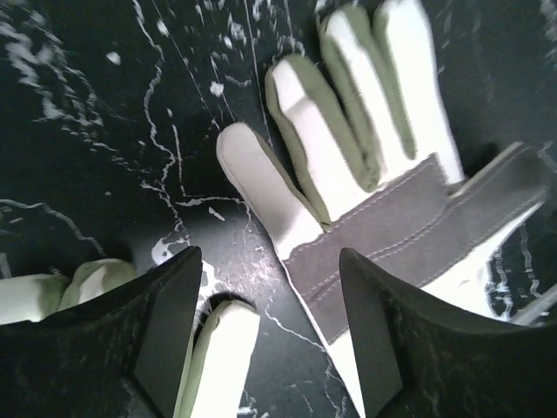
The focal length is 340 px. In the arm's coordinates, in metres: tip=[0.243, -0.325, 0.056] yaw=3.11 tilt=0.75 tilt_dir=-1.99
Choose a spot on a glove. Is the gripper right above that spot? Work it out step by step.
Glove: at (385, 193)
Going straight down, the gripper lands at: (243, 230)
Gap right in the image ≈ 0.081 m
Gap up in the image ≈ 0.020 m
Image right, in the arm's axes = (cos(yaw), sin(yaw)) = (cos(3.11), sin(3.11)) = (-1.000, 0.032)
Image up, in the arm's axes = (-sin(yaw), cos(yaw)) = (-0.032, -1.000)
Move = gap right * image right + gap up * image up = 0.081 * (-1.000, 0.032) + 0.020 * (-0.032, -1.000) = (-0.082, -0.017) m
Target = tip + move = (0.243, -0.325) + (-0.082, -0.017) = (0.161, -0.342) m
Distance to move = sqrt((-0.082)^2 + (-0.017)^2) = 0.084 m
Lined up (within 0.02 m)? 0.084 >= 0.02, so no
